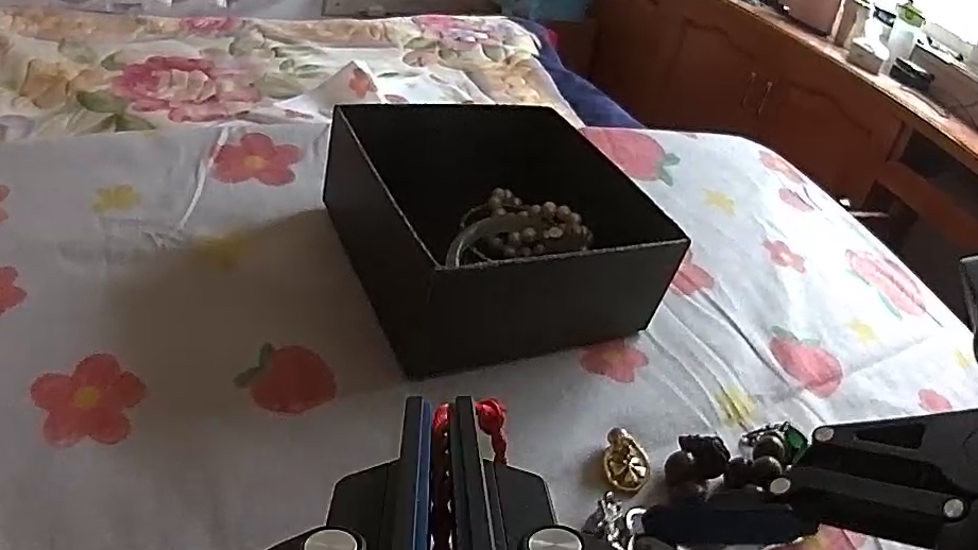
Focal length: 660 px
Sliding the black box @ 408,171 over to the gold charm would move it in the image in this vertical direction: down.
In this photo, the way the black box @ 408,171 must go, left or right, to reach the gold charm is right.
